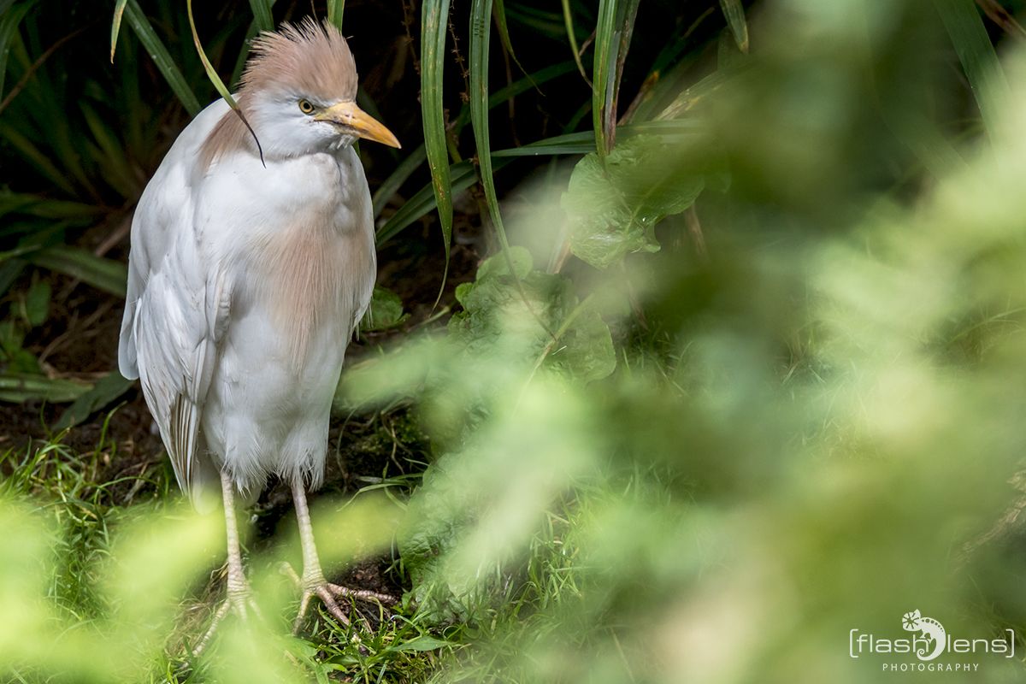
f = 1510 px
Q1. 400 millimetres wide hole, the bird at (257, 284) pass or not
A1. Yes.

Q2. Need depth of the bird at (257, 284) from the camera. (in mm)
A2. Approx. 1007 millimetres.

